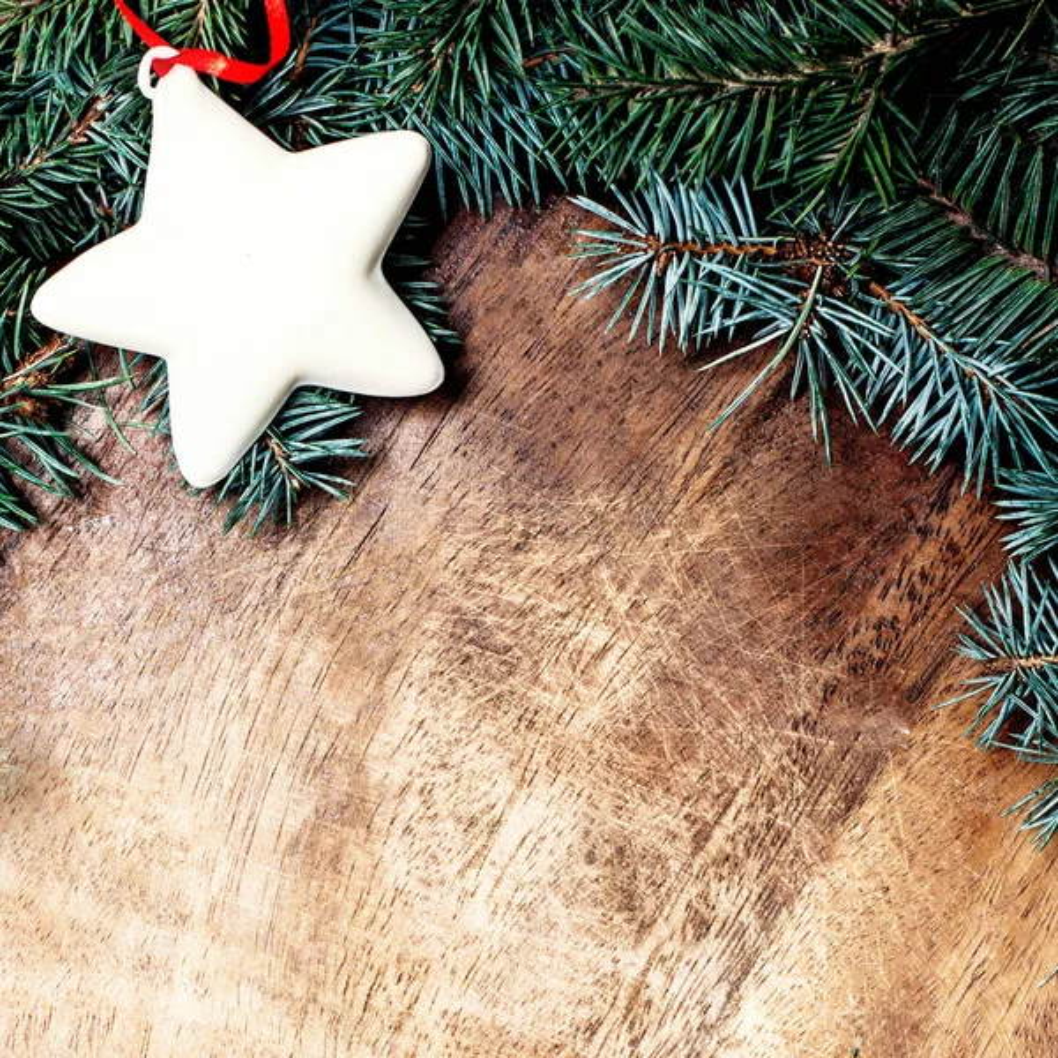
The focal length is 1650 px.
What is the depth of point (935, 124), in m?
0.349
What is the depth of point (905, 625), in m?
0.385
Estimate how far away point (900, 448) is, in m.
0.383
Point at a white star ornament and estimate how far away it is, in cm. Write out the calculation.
Pixel: (251, 274)
Endpoints: (92, 341), (427, 164)
Size in the image = sqrt((427 - 92)**2 + (341 - 164)**2) = 379 px
Real size ~ 8.2 cm
Depth = focal length * real size / size in the image = 1650 * 8.2 / 379 = 35.7 cm
